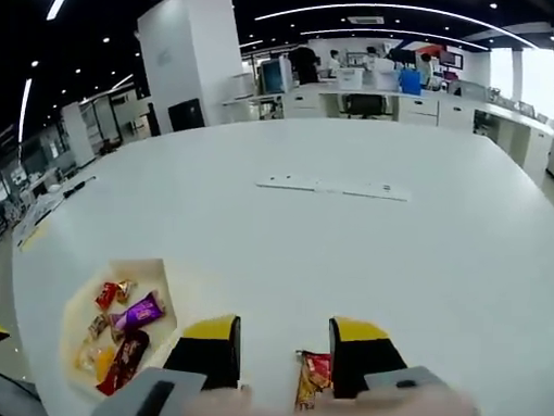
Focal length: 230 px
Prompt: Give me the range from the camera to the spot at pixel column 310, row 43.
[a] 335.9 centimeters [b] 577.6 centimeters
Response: [b]

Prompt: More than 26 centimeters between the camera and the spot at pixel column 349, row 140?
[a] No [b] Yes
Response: [b]

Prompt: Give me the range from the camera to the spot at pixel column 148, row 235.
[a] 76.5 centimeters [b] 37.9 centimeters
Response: [b]

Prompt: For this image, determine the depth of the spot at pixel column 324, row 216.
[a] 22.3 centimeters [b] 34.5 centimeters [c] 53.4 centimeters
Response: [b]

